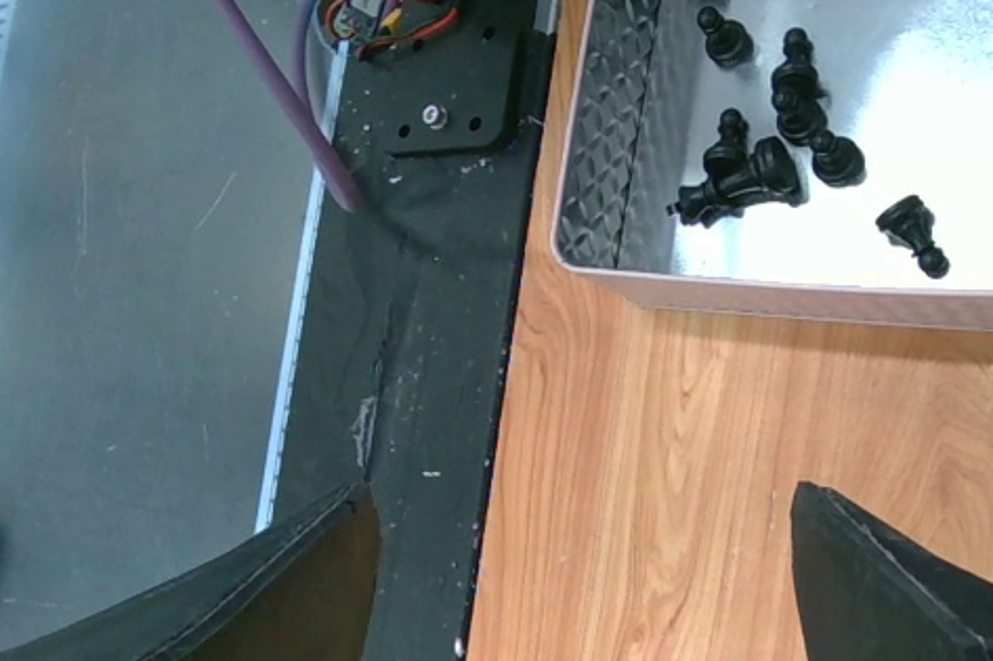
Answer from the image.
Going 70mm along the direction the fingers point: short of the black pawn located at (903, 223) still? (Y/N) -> Y
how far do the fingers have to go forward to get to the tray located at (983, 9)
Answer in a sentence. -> The forward offset of the tray located at (983, 9) from the gripper's fingertips along the gripper's pointing direction is 198mm.
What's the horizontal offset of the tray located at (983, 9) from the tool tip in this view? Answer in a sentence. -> The lateral offset of the tray located at (983, 9) from the gripper fingertips is 133mm to the right.
